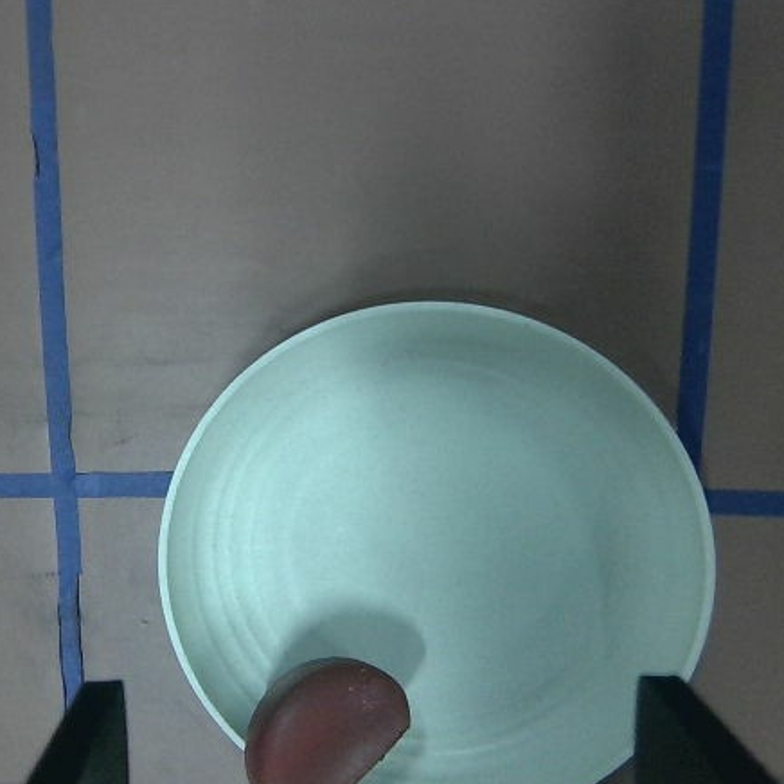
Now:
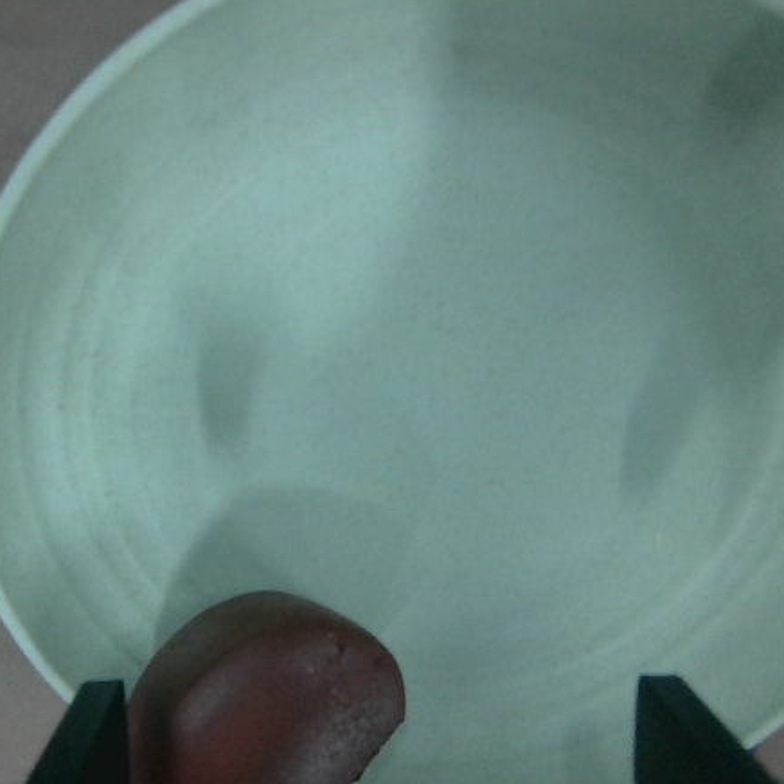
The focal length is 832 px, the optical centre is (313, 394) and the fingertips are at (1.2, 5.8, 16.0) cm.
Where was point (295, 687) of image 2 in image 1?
[337, 700]
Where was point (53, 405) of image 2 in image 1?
[209, 544]
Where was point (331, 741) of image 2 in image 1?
[367, 739]
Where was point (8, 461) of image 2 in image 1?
[186, 575]
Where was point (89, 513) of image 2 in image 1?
[228, 608]
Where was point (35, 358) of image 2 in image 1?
[201, 518]
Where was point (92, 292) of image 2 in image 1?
[231, 482]
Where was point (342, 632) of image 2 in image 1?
[374, 675]
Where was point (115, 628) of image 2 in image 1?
[243, 681]
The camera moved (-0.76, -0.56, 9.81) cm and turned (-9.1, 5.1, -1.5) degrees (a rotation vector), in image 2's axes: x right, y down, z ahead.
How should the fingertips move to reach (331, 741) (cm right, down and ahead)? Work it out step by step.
Match in image 1: (367, 739)
Lens distortion: small
Corrected for the turn = (367, 739) rotated by (9.1, -5.1, 1.5) degrees = (285, 592)
Disparity in y = 592 - 741 = -149 px
Pixels from centre = 592 - 394 = 198 px
Depth = (focal length · move down - pixels from centre · move ahead) / disparity = (832 · (-0.56) - 198 · 9.81) / (-149) = (-465.92 - 1942.38) / (-149) = -2408.3 / (-149) = 16.2 cm
Right of the camera = (x - centre x) · depth / focal length = (331 - 313) · 16.2 / 832 = 0.4 cm
Down from the camera = (y - centre y) · depth / focal length = (741 - 394) · 16.2 / 832 = 6.8 cm
From the fingertips = (right, down, depth) - fingertips = (0.4, 6.8, 16.2) - (1.2, 5.8, 16.0) = (-0.8, 1.0, 0.2) cm
Between the fingers? yes
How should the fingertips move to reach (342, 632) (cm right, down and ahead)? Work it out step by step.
Match in image 1: (374, 675)
Lens distortion: small
Corrected for the turn = (374, 675) rotated by (9.1, -5.1, 1.5) degrees = (293, 534)
Disparity in y = 534 - 632 = -98 px
Pixels from centre = 534 - 394 = 140 px
Depth = (focal length · move down - pixels from centre · move ahead) / disparity = (832 · (-0.56) - 140 · 9.81) / (-98) = (-465.92 - 1373.4) / (-98) = -1839.32 / (-98) = 18.8 cm
Right of the camera = (x - centre x) · depth / focal length = (342 - 313) · 18.8 / 832 = 0.7 cm
Down from the camera = (y - centre y) · depth / focal length = (632 - 394) · 18.8 / 832 = 5.4 cm
From the fingertips = (right, down, depth) - fingertips = (0.7, 5.4, 18.8) - (1.2, 5.8, 16.0) = (-0.5, -0.4, 2.8) cm
Between the fingers? no
